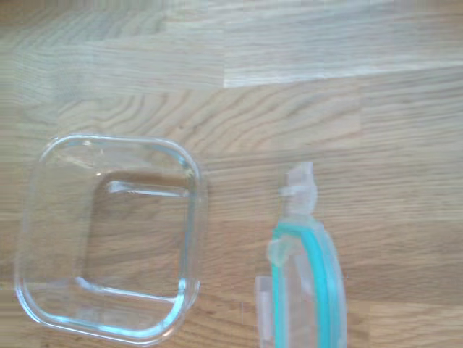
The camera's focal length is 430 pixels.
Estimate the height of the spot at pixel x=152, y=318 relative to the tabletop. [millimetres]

0

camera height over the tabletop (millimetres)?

301

